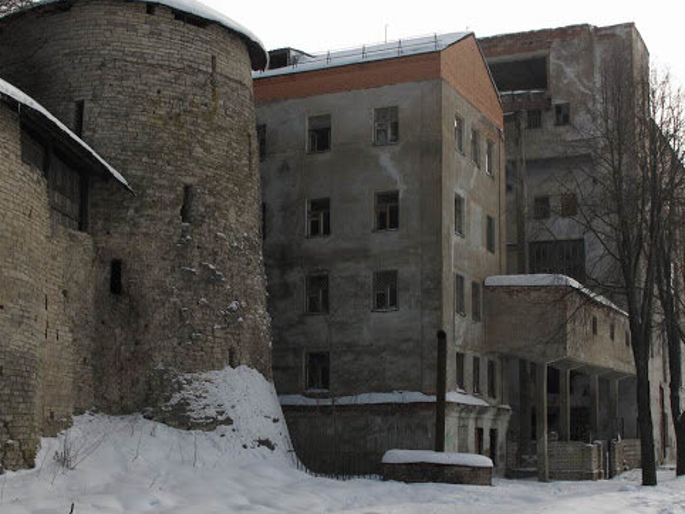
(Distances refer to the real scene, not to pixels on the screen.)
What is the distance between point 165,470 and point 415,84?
55.8 feet

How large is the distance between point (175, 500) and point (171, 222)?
29.3 ft

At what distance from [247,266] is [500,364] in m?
12.3

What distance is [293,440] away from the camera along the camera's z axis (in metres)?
32.5

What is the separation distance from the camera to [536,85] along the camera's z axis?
50155mm

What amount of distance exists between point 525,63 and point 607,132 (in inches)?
751

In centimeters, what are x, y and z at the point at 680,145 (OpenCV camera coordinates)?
(1069, -353, 3185)

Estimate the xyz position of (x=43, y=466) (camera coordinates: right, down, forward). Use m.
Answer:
(-5.90, 4.13, 19.97)

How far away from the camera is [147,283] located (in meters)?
25.4

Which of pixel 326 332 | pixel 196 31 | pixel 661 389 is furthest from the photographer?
pixel 661 389

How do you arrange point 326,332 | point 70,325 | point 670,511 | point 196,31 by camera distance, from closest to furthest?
point 670,511, point 70,325, point 196,31, point 326,332

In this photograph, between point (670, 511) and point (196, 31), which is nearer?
point (670, 511)

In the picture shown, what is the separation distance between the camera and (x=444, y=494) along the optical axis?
22.6 metres

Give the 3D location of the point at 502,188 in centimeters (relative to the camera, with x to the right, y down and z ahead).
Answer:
(613, -264, 3869)

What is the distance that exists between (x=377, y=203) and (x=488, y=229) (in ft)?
17.2

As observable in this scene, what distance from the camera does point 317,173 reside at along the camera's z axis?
3500cm

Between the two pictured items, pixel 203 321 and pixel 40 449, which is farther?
pixel 203 321

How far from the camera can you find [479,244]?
35735mm

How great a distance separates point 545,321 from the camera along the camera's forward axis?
3417 cm

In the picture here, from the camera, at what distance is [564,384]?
36.9 meters

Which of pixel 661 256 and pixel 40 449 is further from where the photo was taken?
pixel 661 256

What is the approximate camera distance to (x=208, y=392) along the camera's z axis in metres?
25.7

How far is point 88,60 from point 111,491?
11840 mm
